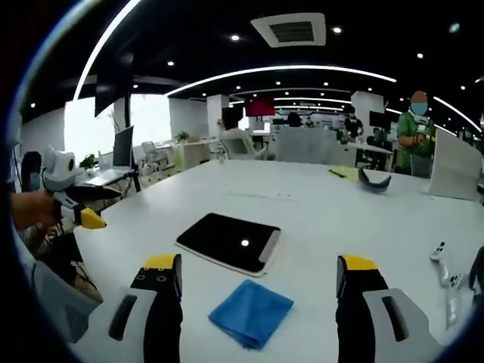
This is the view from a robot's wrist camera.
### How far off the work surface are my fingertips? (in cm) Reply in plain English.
The tips are 15.2 cm up.

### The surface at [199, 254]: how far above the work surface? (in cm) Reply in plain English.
Its height is 0.0 cm.

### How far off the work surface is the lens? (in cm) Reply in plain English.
It's 24.9 cm up.

